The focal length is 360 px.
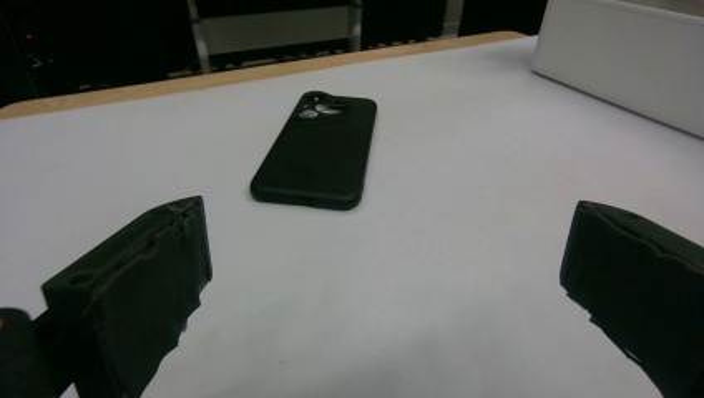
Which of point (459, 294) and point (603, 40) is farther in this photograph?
point (603, 40)

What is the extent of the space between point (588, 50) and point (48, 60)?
1988 millimetres

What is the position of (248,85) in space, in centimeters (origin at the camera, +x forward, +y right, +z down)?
(40.4, -11.6, -12.8)

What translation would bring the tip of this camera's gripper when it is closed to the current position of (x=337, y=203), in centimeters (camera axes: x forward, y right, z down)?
(12.7, -1.9, -0.5)

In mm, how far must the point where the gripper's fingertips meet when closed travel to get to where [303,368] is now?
89

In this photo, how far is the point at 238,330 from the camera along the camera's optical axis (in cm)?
17.4

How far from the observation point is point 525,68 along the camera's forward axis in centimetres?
47.6

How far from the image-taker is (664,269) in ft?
0.209

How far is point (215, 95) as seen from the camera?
0.380 meters

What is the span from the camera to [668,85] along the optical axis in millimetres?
342

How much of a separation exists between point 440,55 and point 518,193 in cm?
31.1

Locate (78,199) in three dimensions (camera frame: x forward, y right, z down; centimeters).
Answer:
(24.4, -18.7, 0.0)

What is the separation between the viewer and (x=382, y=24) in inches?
94.93

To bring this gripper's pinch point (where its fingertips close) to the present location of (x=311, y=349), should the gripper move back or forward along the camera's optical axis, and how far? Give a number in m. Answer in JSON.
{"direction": "forward", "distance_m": 0.055}

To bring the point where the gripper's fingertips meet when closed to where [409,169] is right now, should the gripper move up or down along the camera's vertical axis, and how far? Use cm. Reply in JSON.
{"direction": "up", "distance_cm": 3.1}

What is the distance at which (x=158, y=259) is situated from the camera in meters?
0.068

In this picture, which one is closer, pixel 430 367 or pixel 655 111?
pixel 430 367

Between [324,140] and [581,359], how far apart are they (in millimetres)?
220

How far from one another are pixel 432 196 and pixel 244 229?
0.131 meters

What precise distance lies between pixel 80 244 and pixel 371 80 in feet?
1.075

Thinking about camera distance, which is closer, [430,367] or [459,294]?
[430,367]

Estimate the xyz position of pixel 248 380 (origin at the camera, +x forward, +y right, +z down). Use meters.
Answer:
(0.156, -0.045, 0.079)

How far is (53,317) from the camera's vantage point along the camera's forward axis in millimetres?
54

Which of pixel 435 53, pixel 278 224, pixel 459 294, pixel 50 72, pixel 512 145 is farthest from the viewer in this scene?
pixel 50 72

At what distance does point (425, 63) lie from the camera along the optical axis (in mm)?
476

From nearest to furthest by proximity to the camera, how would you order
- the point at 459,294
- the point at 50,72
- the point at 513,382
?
the point at 513,382 < the point at 459,294 < the point at 50,72

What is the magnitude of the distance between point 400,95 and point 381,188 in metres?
0.171
